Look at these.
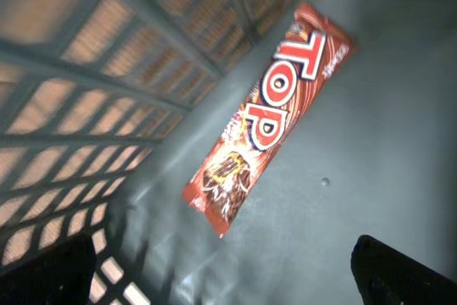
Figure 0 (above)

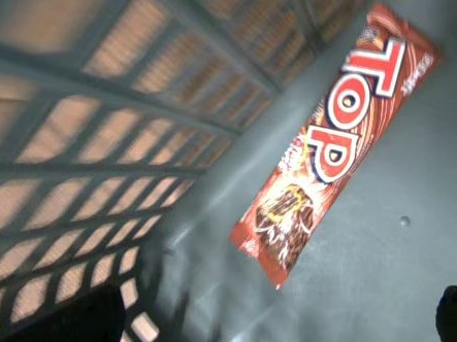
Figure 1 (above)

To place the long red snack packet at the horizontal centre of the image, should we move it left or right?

left

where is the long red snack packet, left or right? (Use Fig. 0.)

right

